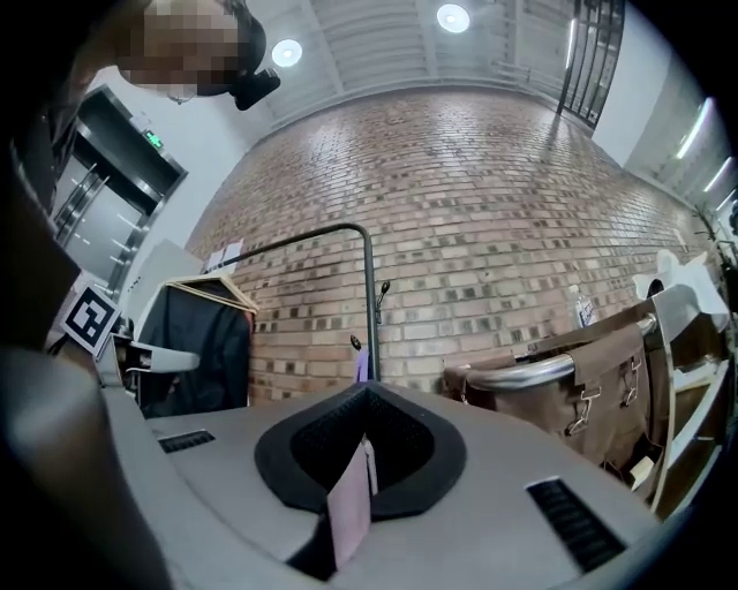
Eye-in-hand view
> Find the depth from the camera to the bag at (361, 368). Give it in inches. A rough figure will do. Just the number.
14
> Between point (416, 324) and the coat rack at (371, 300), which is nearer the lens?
coat rack at (371, 300)
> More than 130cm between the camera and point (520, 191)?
nope
